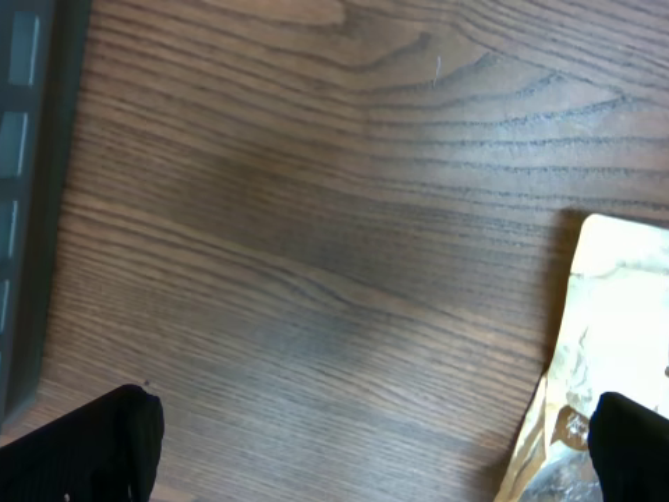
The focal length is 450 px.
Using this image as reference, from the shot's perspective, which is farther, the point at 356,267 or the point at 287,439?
the point at 287,439

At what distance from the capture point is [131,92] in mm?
229

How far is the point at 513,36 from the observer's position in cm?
19.7

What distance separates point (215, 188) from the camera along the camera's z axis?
0.23m

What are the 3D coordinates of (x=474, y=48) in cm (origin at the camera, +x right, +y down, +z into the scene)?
(6.4, -9.3, 20.1)

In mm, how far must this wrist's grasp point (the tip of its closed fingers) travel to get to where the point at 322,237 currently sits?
143

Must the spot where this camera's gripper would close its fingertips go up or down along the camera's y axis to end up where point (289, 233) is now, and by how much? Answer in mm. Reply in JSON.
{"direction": "up", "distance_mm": 43}

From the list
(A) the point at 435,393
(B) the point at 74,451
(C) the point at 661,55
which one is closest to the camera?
(B) the point at 74,451

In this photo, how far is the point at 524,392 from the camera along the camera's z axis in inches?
9.25

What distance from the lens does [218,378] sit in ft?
0.85

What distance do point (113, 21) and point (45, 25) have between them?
0.04 m

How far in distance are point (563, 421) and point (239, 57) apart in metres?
0.24

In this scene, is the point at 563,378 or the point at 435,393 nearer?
the point at 563,378

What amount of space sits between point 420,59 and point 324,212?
85 mm

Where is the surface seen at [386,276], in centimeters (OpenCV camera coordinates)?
(2.7, 1.3, 23.1)

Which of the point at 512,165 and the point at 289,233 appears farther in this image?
the point at 289,233

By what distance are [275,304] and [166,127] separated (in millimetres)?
104

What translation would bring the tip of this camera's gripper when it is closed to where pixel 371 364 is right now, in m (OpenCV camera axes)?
(0.013, 0.027, 0.149)

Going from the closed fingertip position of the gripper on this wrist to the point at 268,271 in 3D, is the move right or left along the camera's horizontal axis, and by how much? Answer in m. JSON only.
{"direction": "left", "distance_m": 0.041}

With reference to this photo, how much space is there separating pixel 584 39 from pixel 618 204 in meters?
0.08

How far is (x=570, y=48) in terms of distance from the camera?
195 mm

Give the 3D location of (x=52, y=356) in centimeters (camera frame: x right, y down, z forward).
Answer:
(-16.1, 6.0, 27.1)

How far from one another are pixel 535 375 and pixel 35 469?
225 millimetres

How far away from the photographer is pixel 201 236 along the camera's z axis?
241 millimetres

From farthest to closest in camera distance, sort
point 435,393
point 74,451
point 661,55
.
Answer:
1. point 435,393
2. point 661,55
3. point 74,451

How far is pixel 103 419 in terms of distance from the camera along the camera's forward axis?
0.08 meters

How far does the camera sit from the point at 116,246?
24.9cm
